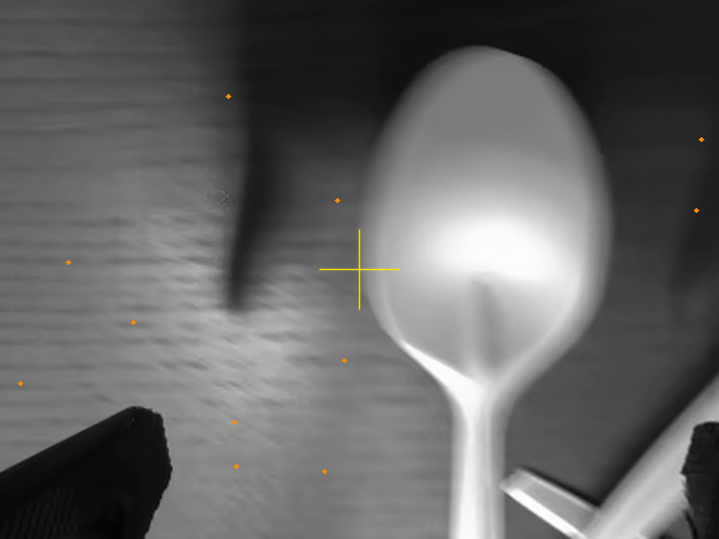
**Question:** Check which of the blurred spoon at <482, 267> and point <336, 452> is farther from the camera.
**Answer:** point <336, 452>

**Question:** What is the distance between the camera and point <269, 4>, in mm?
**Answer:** about 91 mm

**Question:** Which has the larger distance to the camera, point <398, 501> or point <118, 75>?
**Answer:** point <398, 501>

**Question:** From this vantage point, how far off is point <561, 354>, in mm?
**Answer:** about 116 mm

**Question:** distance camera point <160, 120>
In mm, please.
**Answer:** about 101 mm

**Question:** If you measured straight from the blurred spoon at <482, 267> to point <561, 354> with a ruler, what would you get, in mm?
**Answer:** about 28 mm

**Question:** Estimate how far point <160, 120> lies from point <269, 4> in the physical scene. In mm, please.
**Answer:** about 27 mm

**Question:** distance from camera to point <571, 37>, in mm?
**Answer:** about 88 mm

